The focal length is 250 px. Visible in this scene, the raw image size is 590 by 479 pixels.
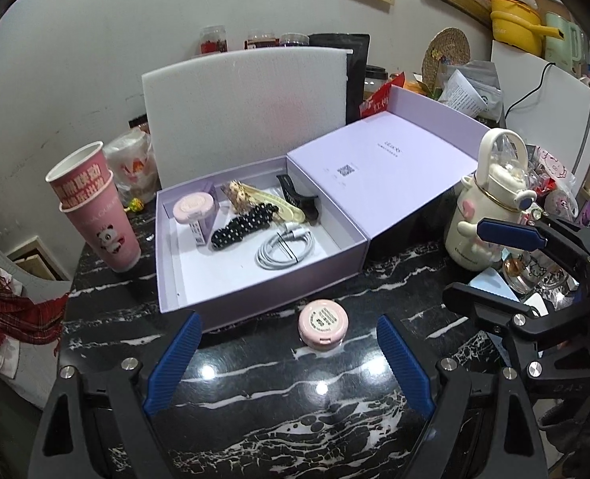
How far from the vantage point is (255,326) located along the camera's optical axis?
0.242 m

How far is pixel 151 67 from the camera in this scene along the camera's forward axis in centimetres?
38.1

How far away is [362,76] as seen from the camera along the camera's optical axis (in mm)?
335

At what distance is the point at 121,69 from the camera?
1.147 feet

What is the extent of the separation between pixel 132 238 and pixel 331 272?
0.268 meters

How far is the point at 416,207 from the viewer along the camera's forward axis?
0.252 m

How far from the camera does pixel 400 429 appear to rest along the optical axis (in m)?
0.158

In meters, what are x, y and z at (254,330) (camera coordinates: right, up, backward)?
(-0.042, -0.094, -0.239)

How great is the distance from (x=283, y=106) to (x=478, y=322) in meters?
0.382

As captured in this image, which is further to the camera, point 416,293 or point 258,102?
point 258,102

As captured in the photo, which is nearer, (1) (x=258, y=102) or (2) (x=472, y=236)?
(2) (x=472, y=236)

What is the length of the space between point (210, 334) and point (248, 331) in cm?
4.2

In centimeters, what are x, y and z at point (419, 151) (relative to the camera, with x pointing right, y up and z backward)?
(18.1, 12.8, -30.5)

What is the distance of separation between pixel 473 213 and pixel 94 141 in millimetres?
783

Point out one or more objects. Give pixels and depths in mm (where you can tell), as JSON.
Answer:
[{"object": "cream character bottle", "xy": [486, 207], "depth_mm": 217}, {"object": "coiled white cable", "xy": [286, 249]}, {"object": "purple carton", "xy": [193, 209], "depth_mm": 279}, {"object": "white foam sheet", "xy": [244, 108], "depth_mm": 342}, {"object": "open lilac box", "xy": [256, 295], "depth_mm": 226}]

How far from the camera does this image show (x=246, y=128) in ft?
1.186

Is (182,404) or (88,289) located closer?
(182,404)

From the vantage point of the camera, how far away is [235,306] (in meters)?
0.223
